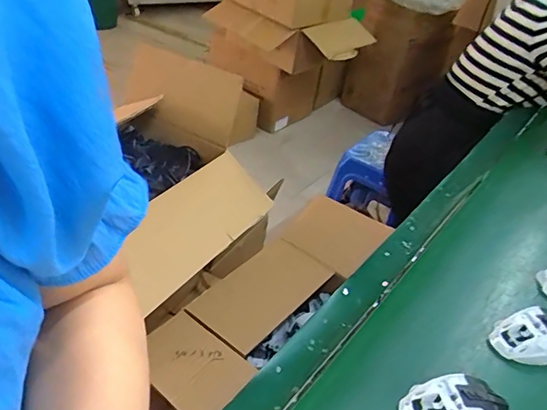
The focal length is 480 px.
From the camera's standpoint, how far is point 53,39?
0.168 metres

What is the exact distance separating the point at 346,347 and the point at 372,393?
67 millimetres

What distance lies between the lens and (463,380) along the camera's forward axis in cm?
54.3

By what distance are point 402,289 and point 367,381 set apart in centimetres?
17.1

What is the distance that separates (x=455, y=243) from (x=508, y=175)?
0.272 meters

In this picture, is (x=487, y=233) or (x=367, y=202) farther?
(x=367, y=202)

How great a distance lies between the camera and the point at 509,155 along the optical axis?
100.2 cm

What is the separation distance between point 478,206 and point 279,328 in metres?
0.492

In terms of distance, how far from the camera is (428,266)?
75.1 centimetres

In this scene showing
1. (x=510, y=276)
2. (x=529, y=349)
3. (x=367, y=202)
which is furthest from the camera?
(x=367, y=202)

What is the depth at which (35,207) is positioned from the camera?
161 mm

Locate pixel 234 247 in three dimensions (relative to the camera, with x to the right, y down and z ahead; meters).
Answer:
(-0.124, 0.126, 1.429)

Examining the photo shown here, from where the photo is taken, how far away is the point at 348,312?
0.642 m

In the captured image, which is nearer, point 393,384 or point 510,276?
point 393,384

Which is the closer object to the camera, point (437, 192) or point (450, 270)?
point (450, 270)

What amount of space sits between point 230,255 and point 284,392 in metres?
0.901

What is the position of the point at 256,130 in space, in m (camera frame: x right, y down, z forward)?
(-0.094, -0.347, 2.226)

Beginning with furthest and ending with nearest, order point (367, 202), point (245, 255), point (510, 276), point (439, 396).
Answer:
point (367, 202), point (245, 255), point (510, 276), point (439, 396)

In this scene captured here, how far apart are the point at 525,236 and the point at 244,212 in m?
0.532

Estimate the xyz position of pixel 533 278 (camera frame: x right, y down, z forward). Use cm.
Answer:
(36.4, 10.5, 73.2)

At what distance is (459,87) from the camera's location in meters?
1.246

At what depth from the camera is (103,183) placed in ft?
0.595

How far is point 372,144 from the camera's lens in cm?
154.2
